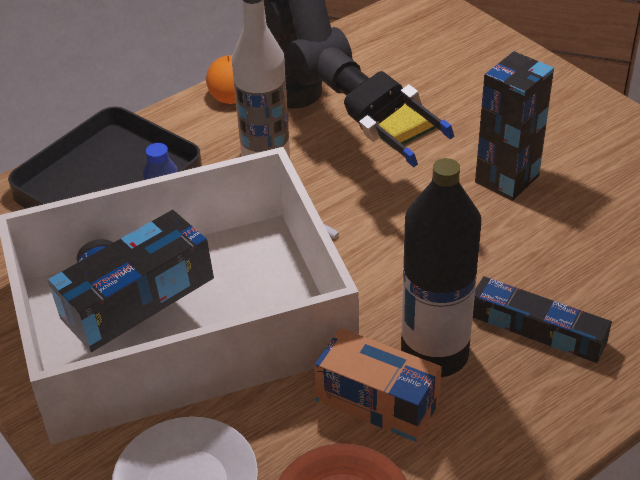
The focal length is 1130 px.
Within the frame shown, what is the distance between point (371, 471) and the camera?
1316mm

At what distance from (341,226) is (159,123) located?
1.266 feet

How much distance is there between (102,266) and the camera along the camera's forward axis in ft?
4.559

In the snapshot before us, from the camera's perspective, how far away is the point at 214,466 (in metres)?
1.334

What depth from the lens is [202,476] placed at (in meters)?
1.324

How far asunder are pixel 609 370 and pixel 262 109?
0.613 metres

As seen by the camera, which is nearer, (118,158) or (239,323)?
(239,323)

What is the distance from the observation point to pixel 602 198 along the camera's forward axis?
1662 mm

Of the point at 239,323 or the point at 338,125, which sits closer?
the point at 239,323

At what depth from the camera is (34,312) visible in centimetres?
152.5

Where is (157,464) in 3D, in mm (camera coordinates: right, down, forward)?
(-193, 267, 1339)

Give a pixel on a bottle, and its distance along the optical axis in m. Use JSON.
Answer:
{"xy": [440, 271], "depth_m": 1.295}

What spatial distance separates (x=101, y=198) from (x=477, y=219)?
1.738 feet

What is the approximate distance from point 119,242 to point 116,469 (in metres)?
0.285

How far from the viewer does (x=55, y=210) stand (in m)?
1.505

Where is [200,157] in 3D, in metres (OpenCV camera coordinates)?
(-0.182, -0.125, 1.714)

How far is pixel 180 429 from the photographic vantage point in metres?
1.361
